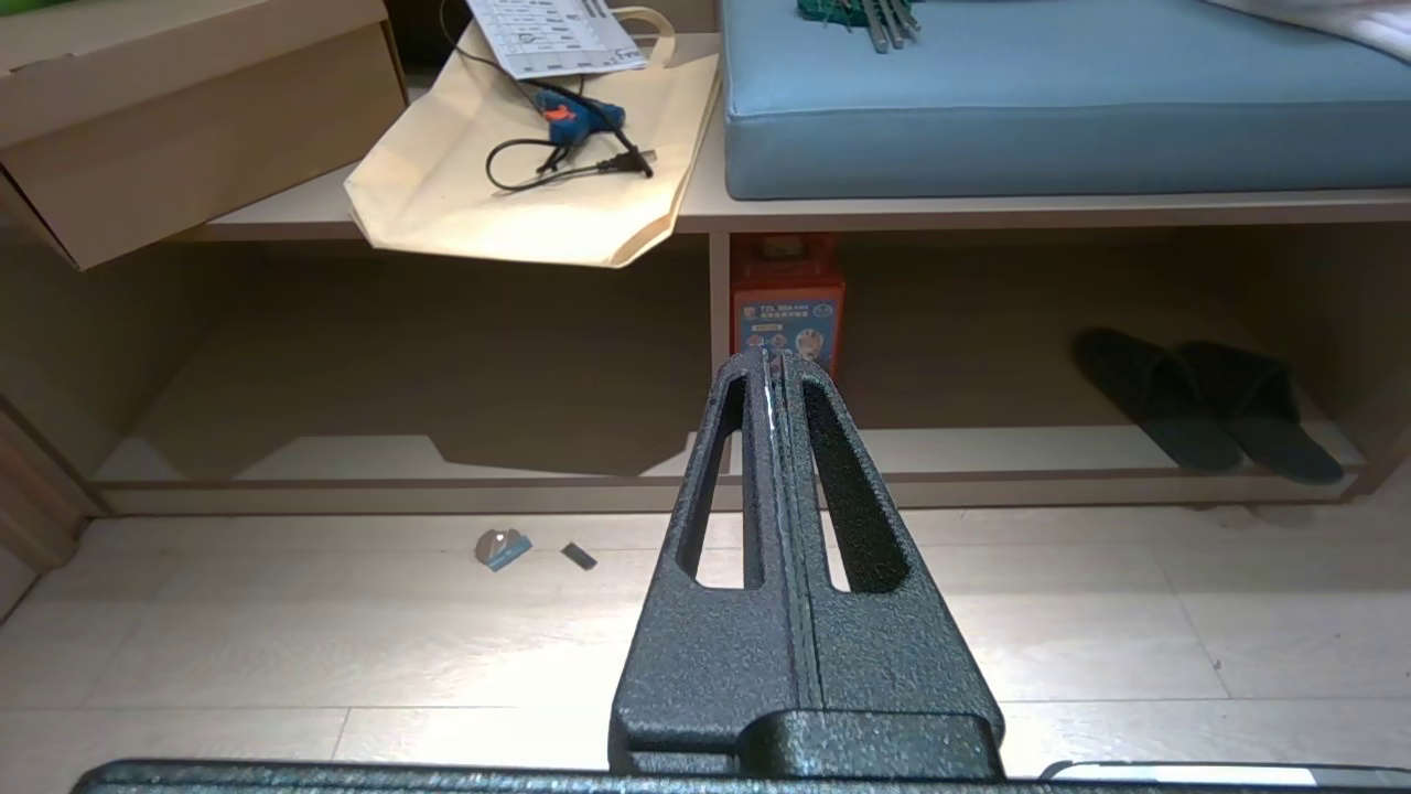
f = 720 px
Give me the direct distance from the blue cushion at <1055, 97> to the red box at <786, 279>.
roughly 0.333 metres
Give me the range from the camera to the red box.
roughly 0.843 metres
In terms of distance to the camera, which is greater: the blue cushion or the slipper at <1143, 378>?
the slipper
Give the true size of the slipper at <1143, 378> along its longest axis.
roughly 0.262 metres
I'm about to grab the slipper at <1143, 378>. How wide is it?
roughly 0.098 metres
